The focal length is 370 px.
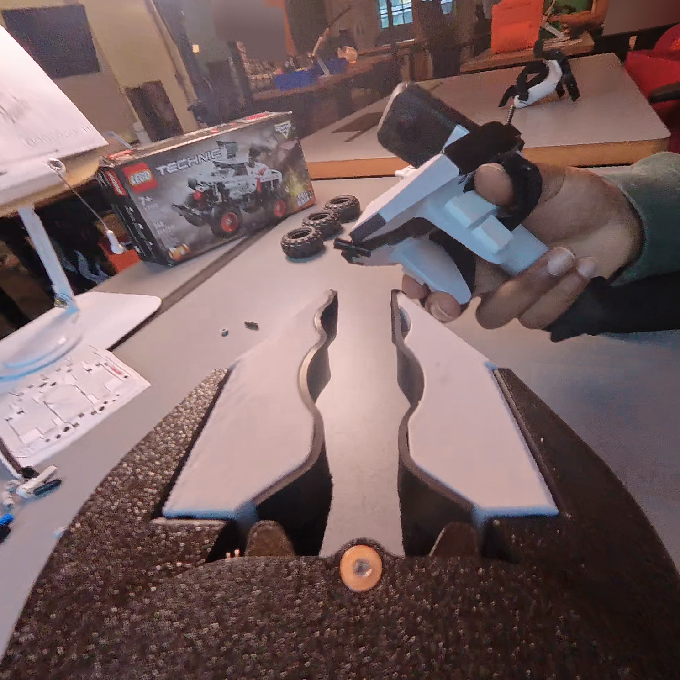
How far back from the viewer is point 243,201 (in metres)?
0.575

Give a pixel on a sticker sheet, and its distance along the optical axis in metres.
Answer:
(66, 400), 0.345 metres

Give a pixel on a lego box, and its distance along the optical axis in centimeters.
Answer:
(208, 192), 54.4 centimeters

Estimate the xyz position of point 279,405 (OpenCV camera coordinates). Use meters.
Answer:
(-0.013, 0.015, 0.086)

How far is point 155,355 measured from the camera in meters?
0.388

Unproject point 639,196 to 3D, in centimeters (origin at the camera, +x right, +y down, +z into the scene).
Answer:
(18.7, -9.0, 21.2)

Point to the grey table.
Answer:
[598, 443]

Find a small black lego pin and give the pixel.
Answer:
(347,247)

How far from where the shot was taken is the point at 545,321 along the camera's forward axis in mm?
203

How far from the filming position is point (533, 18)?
89.74 inches

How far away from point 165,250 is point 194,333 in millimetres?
206

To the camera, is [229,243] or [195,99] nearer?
[229,243]

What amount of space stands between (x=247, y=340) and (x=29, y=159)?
262 mm

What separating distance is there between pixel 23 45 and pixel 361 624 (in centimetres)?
200.5

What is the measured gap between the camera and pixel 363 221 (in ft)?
0.504

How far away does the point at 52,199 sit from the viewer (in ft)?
4.815

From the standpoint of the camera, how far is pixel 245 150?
54.9 centimetres

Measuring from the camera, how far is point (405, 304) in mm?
124

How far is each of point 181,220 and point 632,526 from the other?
587 mm

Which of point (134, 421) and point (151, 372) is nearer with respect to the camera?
point (134, 421)

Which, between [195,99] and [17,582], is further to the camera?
[195,99]
